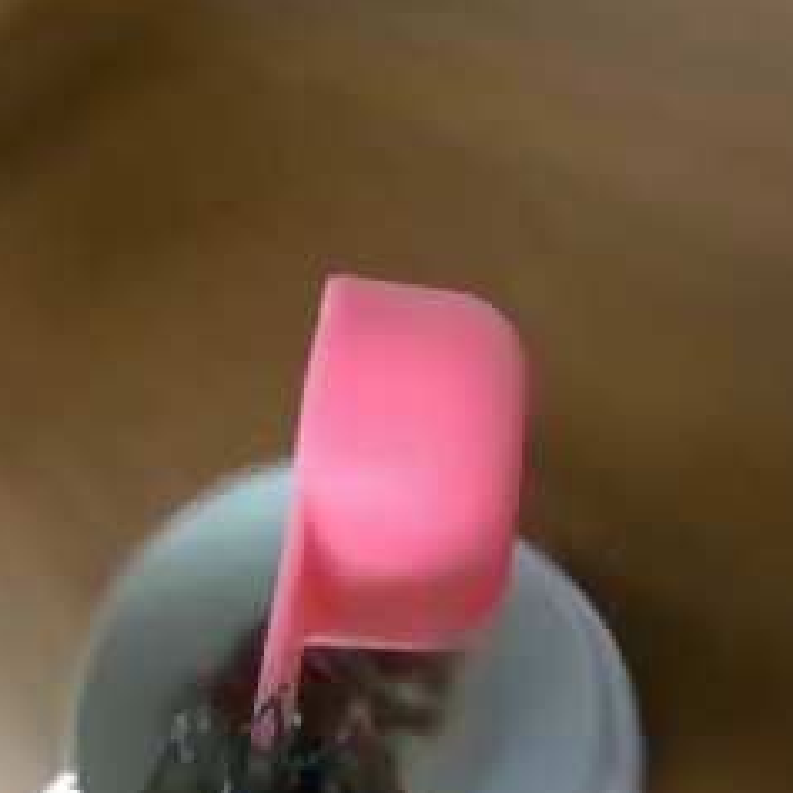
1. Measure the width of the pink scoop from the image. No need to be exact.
About 1 inch.
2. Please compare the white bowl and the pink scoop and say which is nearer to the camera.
The pink scoop.
